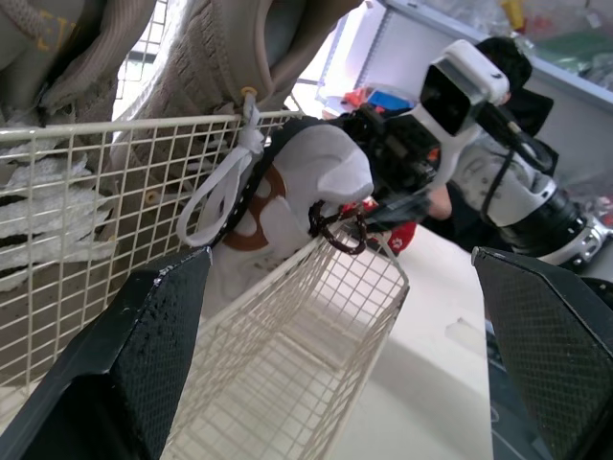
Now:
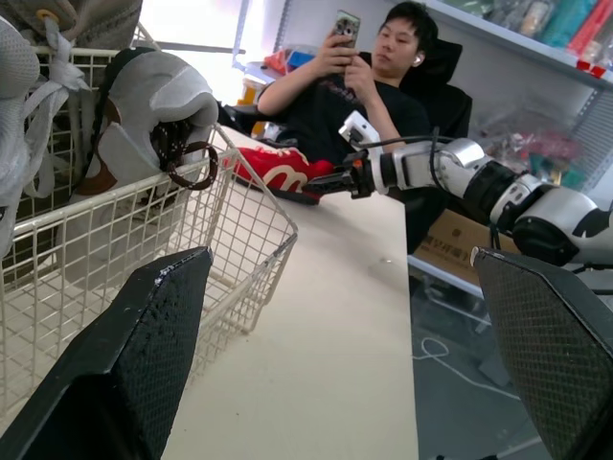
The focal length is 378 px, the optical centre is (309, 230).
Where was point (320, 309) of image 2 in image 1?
[402, 362]
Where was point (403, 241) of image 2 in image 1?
[480, 303]
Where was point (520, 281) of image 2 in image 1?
on the gripper
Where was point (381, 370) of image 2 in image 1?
[461, 438]
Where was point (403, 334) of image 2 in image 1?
[483, 404]
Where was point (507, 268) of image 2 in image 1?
on the gripper
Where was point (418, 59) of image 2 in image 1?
hidden
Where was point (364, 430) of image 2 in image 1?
out of view
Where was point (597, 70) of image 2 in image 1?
out of view
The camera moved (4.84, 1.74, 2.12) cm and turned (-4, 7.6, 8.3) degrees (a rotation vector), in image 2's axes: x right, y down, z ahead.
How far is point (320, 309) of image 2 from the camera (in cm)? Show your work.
Same point in image 1: (402, 362)
Lens distortion: small
With the camera's turn undone = (402, 362) rotated by (4, -7.6, -8.3) degrees = (364, 320)
Shift in x = 364 - 320 = 44 px
Pixels from centre = 364 - 309 = 55 px
Depth = (focal length * move right - pixels from centre * move ahead) / shift = (378 * 4.84 - 55 * 2.12) / 44 = (1829.52 - 116.6) / 44 = 1712.92 / 44 = 38.9 cm
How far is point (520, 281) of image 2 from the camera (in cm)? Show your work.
Same point in image 1: it moves with the camera, so can't triangulate
Depth: about 8.0 cm
